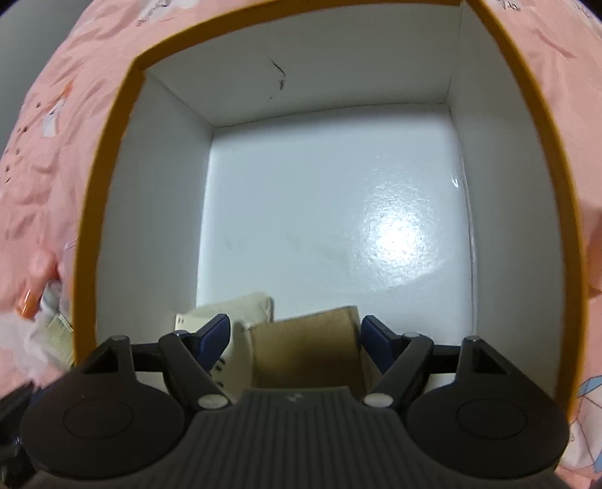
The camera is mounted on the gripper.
> Camera distance of the point at (473, 429), in mm? Roughly is fine. Leave out the unit.
40
> Identify the one closer to the camera: the point at (408, 389) or the point at (129, 94).
point at (408, 389)
> Which is the closer of the two, the point at (118, 274) or the point at (164, 261)?
point at (118, 274)
> Please tell me the depth of the point at (459, 381) as seen from the camera. Use mm. Roughly is fine. Leave out the unit.
57
> Give me the depth of the point at (436, 406). Use mm. Roughly is fine. Leave out the unit.
50
